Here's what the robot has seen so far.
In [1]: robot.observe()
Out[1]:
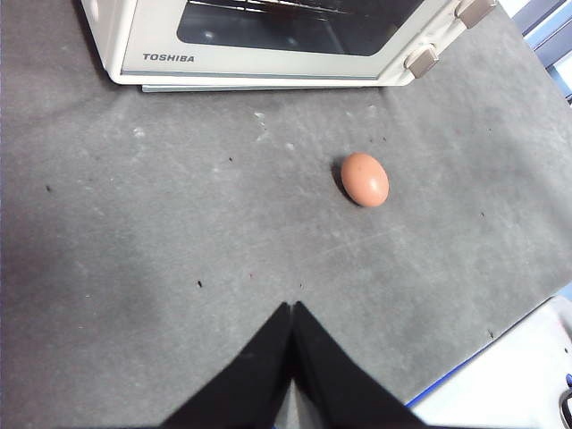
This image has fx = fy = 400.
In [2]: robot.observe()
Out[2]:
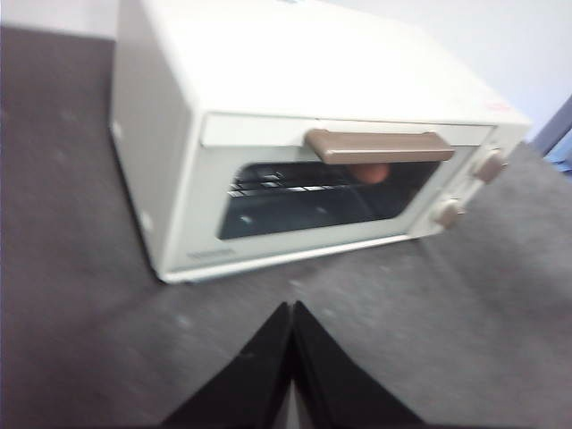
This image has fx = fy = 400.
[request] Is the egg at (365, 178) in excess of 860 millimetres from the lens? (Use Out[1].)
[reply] no
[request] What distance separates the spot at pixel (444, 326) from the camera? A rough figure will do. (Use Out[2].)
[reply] 468 millimetres
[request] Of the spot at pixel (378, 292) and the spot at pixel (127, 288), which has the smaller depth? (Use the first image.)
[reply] the spot at pixel (127, 288)
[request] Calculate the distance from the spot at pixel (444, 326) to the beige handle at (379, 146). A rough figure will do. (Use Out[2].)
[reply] 269 millimetres
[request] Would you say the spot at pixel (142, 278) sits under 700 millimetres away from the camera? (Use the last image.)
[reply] yes
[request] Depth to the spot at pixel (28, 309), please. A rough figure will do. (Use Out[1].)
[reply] 247 millimetres
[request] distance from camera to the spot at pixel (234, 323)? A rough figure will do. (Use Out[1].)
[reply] 306 millimetres
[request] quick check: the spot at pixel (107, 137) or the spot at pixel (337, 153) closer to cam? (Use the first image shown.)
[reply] the spot at pixel (107, 137)
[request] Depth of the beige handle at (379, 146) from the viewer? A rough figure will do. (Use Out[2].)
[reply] 300 millimetres
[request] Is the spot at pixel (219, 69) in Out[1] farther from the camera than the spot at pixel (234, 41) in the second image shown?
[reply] yes
